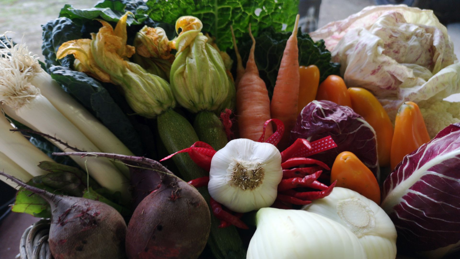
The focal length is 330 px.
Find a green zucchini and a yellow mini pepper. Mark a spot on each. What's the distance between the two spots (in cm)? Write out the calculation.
Green zucchini: pixel (210, 129), depth ≈ 30.5 cm
Yellow mini pepper: pixel (375, 120), depth ≈ 33.2 cm
Difference in the image plane ≈ 16.6 cm
Depth difference = 33.2 - 30.5 = 2.7 cm
Total distance = √(difference in the image plane² + depth difference²) = √(16.6² + 2.7²) = 16.8 cm
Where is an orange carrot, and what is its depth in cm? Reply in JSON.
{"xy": [287, 88], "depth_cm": 33.7}
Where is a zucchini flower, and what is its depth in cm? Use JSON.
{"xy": [120, 69], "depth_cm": 28.1}
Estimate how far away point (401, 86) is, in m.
0.349
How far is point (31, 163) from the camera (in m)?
0.254
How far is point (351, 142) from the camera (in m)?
0.287
